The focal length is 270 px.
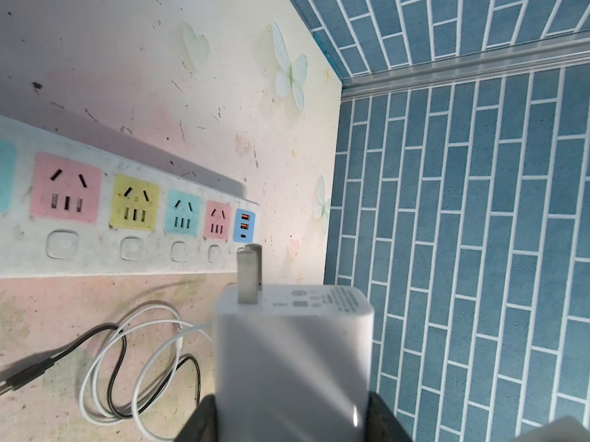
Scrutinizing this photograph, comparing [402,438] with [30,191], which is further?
[30,191]

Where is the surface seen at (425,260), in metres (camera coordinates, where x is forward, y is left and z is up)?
(0.587, -0.278, -0.081)

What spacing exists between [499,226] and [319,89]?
1.367ft

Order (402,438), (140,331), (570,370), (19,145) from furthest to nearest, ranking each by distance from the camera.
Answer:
(570,370)
(140,331)
(19,145)
(402,438)

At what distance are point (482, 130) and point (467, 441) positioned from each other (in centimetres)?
57.5

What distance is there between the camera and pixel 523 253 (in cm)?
50.9

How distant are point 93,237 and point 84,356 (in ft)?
0.307

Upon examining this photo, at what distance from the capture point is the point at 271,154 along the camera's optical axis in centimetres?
40.1

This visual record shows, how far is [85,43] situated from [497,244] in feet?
2.120

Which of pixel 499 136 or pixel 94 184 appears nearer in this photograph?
pixel 94 184

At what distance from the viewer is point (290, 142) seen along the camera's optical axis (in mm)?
444

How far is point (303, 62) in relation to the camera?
1.513 ft

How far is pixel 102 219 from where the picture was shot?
0.586 feet

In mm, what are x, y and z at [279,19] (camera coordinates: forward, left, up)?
(393, 23, 255)

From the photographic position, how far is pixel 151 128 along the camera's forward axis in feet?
0.784

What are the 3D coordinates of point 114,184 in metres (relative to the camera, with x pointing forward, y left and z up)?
(0.185, 0.121, 0.023)

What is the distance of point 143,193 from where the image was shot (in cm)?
20.2

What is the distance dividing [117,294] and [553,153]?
67.8 centimetres

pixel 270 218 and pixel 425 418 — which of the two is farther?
pixel 425 418

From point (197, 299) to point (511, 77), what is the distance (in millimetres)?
639

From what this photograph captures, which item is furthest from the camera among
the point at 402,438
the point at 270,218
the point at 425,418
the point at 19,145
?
the point at 425,418

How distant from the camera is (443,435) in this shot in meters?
0.543

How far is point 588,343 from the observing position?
18.00 inches
